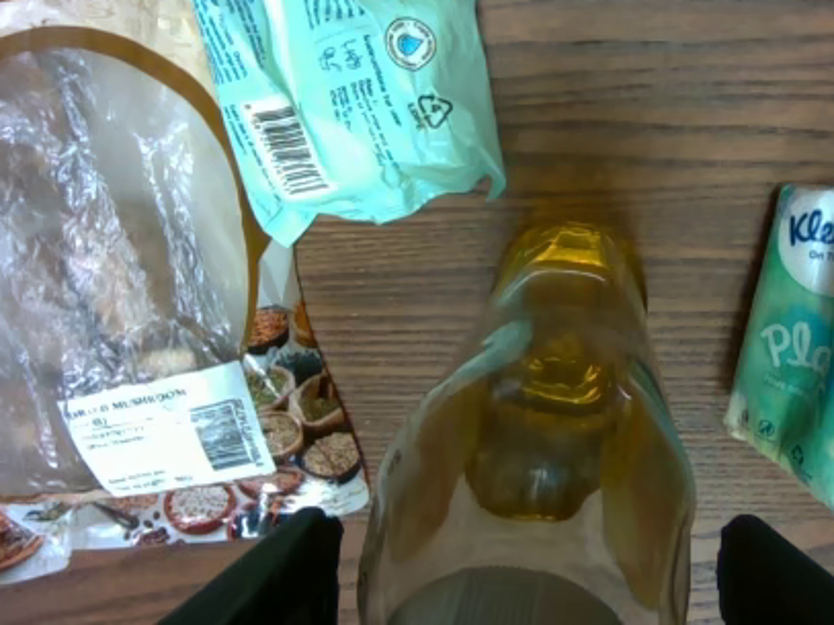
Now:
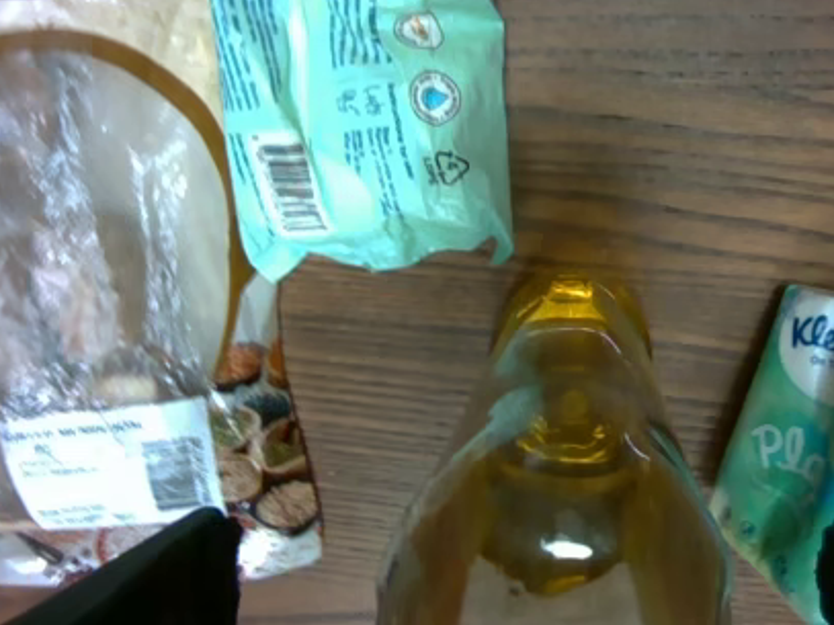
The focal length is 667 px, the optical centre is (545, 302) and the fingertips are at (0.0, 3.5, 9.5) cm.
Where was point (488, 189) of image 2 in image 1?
[474, 126]
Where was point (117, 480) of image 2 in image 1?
[173, 445]
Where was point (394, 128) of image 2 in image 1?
[376, 78]
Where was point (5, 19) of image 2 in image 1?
[2, 24]
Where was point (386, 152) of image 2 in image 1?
[371, 103]
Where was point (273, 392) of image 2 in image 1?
[303, 350]
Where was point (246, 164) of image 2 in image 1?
[244, 134]
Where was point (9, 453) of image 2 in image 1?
[73, 429]
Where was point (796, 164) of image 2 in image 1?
[778, 64]
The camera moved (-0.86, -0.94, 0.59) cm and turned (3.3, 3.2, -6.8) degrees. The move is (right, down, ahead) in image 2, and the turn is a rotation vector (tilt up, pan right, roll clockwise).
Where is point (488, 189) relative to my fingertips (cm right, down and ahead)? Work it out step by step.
In image 1: (474, 126)
Lens distortion: small
With the camera's turn undone = (474, 126) rotated by (-3.3, -3.2, 6.8) degrees = (456, 156)
Parallax in y = 156 - 189 = -33 px
Pixels from centre = 156 - 302 = -146 px
Depth = (focal length * move down - pixels from centre * move ahead) / parallax = (667 * (-0.94) - (-146) * 0.59) / (-33) = (-626.98 - (-86.14)) / (-33) = -540.84 / (-33) = 16.4 cm
Right of the camera = (x - centre x) * depth / focal length = (488 - 545) * 16.4 / 667 = -1.4 cm
Down from the camera = (y - centre y) * depth / focal length = (189 - 302) * 16.4 / 667 = -2.8 cm
From the fingertips = (right, down, depth) - fingertips = (-1.4, -2.8, 16.4) - (0.0, 3.5, 9.5) = (-1.4, -6.3, 6.9) cm
Between the fingers? no
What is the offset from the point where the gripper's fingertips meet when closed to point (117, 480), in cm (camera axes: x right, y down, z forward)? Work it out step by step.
In image 1: (173, 445)
Lens distortion: small
With the camera's turn undone = (173, 445) rotated by (-3.3, -3.2, 6.8) degrees = (100, 442)
Parallax in y = 442 - 480 = -38 px
Pixels from centre = 442 - 302 = 140 px
Depth = (focal length * move down - pixels from centre * move ahead) / parallax = (667 * (-0.94) - 140 * 0.59) / (-38) = (-626.98 - 82.6) / (-38) = -709.58 / (-38) = 18.7 cm
Right of the camera = (x - centre x) * depth / focal length = (117 - 545) * 18.7 / 667 = -12.0 cm
Down from the camera = (y - centre y) * depth / focal length = (480 - 302) * 18.7 / 667 = 5.0 cm
From the fingertips = (right, down, depth) - fingertips = (-12.0, 5.0, 18.7) - (0.0, 3.5, 9.5) = (-12.0, 1.5, 9.2) cm
Between the fingers? no
